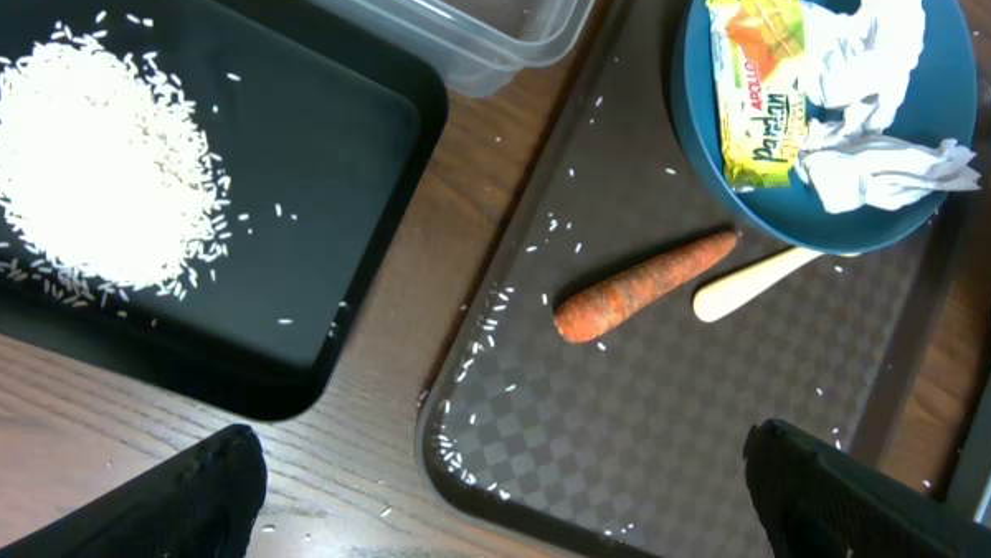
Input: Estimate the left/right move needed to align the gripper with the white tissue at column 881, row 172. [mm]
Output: Maybe 229 mm right.
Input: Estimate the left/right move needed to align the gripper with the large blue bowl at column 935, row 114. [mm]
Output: Maybe 274 mm right.
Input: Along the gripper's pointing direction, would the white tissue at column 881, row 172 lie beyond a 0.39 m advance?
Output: No.
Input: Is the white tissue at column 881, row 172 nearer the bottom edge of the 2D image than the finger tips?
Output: No.
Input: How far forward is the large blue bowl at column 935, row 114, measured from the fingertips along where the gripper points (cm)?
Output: Estimated 27.1 cm.
